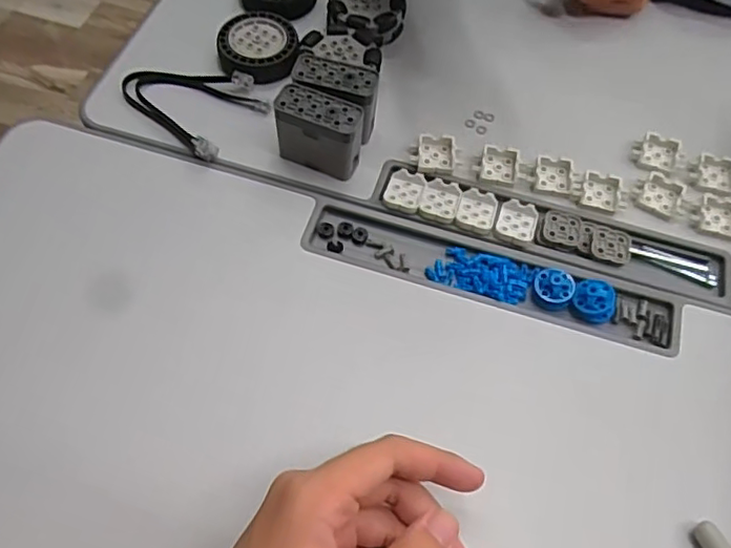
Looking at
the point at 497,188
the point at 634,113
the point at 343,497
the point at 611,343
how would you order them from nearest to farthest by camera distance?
the point at 343,497 < the point at 611,343 < the point at 497,188 < the point at 634,113

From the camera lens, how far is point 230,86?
0.450 metres

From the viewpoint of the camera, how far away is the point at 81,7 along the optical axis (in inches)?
53.07

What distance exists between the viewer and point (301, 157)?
414 millimetres

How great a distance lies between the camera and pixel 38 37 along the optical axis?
4.255 ft

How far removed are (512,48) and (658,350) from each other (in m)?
0.266

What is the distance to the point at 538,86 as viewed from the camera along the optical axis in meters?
0.479

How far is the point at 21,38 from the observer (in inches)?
50.41

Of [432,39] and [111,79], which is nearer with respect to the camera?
[111,79]

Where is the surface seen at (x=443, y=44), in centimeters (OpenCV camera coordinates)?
(6.3, -18.5, 49.4)

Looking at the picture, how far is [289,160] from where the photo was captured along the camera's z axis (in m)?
0.428

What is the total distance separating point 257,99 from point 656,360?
1.057ft

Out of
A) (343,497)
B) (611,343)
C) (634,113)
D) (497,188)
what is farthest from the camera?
(634,113)

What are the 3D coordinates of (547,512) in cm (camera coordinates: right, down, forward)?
(9.7, 12.8, 32.7)

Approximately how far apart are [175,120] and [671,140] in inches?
13.96

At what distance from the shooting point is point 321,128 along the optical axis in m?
0.384

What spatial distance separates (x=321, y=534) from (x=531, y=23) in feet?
1.436

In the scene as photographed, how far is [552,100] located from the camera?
0.471 meters

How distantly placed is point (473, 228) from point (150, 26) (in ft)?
0.981

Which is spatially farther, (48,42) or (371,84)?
(48,42)

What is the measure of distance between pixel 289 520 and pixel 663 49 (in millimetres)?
476

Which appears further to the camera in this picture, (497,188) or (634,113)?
(634,113)

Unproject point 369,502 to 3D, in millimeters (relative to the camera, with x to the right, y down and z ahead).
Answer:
(2, 109, 293)
